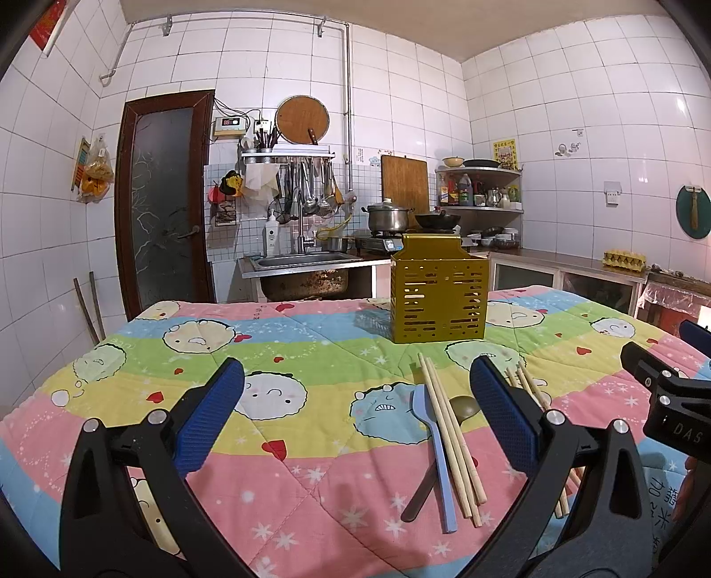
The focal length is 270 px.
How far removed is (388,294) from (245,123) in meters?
1.346

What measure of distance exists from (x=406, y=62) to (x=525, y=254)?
1895 millimetres

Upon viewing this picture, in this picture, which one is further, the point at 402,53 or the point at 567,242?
the point at 402,53

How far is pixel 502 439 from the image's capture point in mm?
72

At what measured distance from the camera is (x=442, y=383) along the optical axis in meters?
0.296

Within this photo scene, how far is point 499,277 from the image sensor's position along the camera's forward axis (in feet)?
5.455

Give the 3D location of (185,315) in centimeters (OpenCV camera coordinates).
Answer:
(-36.6, 6.9, 50.8)

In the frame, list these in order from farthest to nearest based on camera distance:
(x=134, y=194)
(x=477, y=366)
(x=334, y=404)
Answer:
(x=134, y=194) → (x=334, y=404) → (x=477, y=366)

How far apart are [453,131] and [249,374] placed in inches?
102.31

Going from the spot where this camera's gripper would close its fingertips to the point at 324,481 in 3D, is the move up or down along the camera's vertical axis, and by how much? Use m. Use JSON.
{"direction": "down", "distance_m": 0.114}

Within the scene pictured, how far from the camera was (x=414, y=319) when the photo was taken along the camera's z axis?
1.344 ft

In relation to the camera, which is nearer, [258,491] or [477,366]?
[477,366]

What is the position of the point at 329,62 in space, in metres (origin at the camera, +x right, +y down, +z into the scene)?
(-0.195, -1.643, 1.548)

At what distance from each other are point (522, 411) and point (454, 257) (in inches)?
16.79

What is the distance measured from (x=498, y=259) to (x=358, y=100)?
4.958 feet

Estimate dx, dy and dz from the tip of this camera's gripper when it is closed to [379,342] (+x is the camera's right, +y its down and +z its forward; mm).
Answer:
(38, 55, 282)

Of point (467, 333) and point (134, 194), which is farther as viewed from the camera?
point (134, 194)

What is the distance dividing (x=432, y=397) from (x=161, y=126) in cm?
194.8

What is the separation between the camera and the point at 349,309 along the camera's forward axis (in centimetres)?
55.1

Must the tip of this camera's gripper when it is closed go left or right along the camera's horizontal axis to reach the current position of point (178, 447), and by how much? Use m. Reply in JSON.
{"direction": "left", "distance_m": 0.050}

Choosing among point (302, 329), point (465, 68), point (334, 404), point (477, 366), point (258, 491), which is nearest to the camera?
point (477, 366)

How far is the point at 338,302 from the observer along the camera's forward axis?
0.593 m

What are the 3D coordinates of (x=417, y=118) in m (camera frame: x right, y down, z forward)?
(0.515, -1.377, 1.957)

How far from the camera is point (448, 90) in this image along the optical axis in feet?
6.745

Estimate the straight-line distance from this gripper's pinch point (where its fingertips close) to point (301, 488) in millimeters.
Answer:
126

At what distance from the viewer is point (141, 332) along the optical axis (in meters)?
0.395

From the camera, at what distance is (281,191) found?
157.5cm
